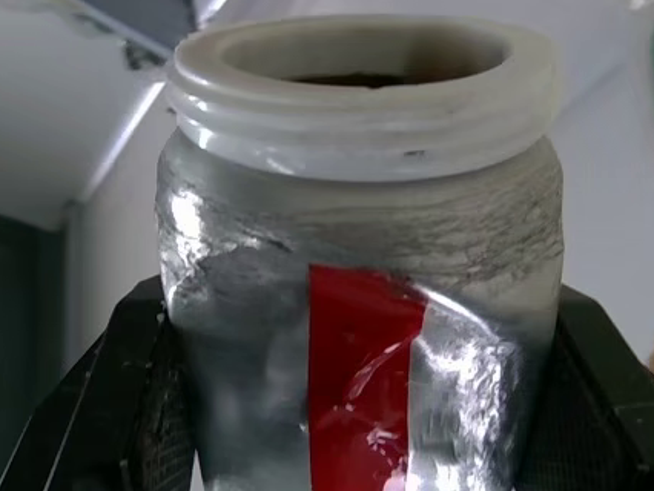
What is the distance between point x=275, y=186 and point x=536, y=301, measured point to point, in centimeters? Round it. Around 3 centimeters, point to point.
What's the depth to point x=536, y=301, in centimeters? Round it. Depth: 7 centimeters.
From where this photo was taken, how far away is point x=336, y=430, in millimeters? It's about 70 millimeters away.
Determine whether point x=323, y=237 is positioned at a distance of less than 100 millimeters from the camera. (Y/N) Y
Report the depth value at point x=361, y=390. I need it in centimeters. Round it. Looks like 7 centimeters.
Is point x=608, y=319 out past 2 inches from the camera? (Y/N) Y
